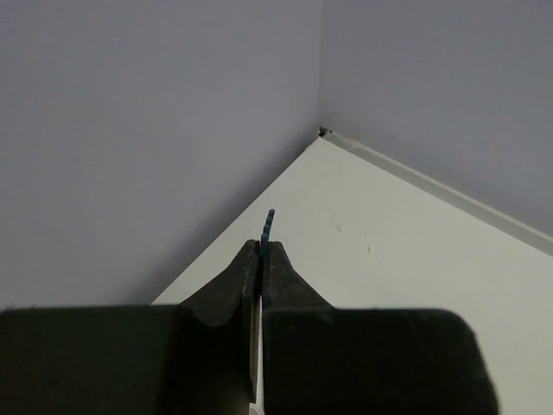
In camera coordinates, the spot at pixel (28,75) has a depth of 235 mm.
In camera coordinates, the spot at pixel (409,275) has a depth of 438 mm.
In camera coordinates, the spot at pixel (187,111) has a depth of 362 mm.
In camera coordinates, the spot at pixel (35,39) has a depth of 228 mm.
